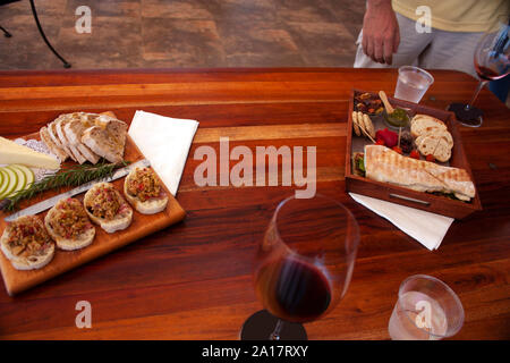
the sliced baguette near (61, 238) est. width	7.4 centimeters.
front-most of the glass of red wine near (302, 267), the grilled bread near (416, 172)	The glass of red wine.
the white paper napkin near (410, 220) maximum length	17.3 centimeters.
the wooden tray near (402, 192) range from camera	79.9 centimeters.
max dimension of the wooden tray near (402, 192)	25.8 centimeters.
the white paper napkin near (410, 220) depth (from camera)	79.9 centimeters.
